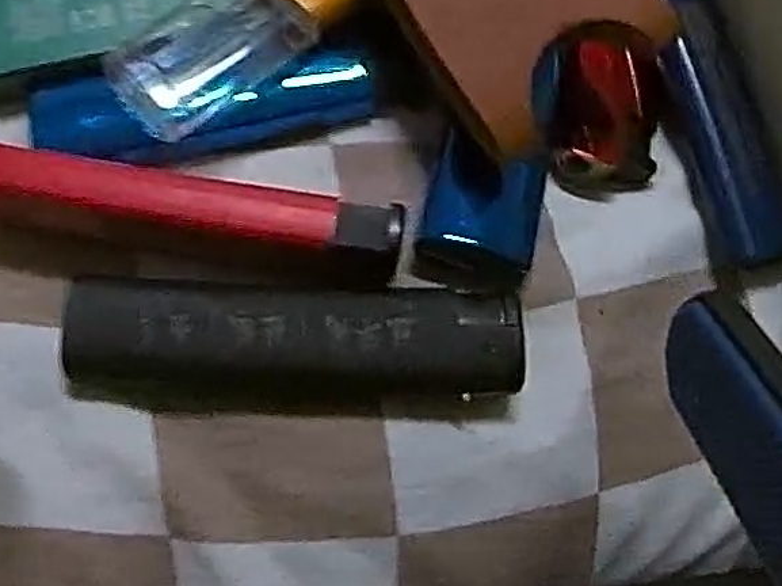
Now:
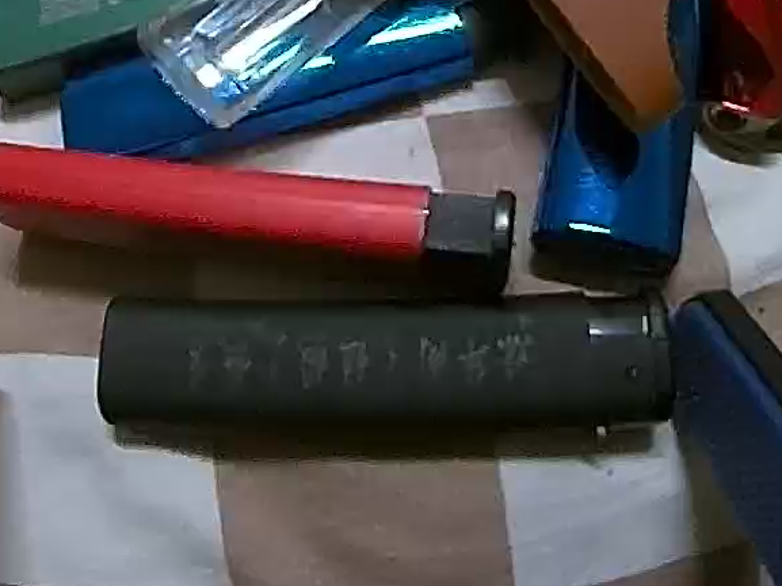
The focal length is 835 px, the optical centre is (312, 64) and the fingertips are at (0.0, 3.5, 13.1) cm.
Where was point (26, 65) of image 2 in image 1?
out of view
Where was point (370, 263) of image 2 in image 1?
[289, 254]
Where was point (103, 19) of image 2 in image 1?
[69, 43]
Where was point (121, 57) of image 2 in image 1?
[82, 76]
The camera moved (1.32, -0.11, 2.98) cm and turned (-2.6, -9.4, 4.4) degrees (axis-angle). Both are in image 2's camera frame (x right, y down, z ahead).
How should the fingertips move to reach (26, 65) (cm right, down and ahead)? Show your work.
In image 1: out of view, so can't triangulate
Depth ≈ 14.1 cm
Right of the camera ≈ -5.0 cm
Down from the camera ≈ 0.0 cm
From the fingertips = (right, down, depth) − fingertips = (-5.0, 0.0, 14.1) − (0.0, 3.5, 13.1) = (-5.0, -3.5, 1.0) cm
Between the fingers? no
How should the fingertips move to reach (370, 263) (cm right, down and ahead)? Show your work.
In image 1: (289, 254)
Lens distortion: small
Corrected for the turn = (289, 254) rotated by (2.6, 9.4, -4.4) degrees = (439, 212)
Disparity in x = 439 − 370 = 69 px
Pixels from centre = 439 − 312 = 127 px
Depth = (focal length × move right − pixels from centre × move ahead) / disparity = (835 × 1.32 − 127 × 2.98) / 69 = (1102.2 − 378.46) / 69 = 723.74 / 69 = 10.5 cm
Right of the camera = (x − centre x) × depth / focal length = (370 − 312) × 10.5 / 835 = 0.7 cm
Down from the camera = (y − centre y) × depth / focal length = (263 − 64) × 10.5 / 835 = 2.5 cm
From the fingertips = (right, down, depth) − fingertips = (0.7, 2.5, 10.5) − (0.0, 3.5, 13.1) = (0.7, -1.0, -2.6) cm
Between the fingers? maybe
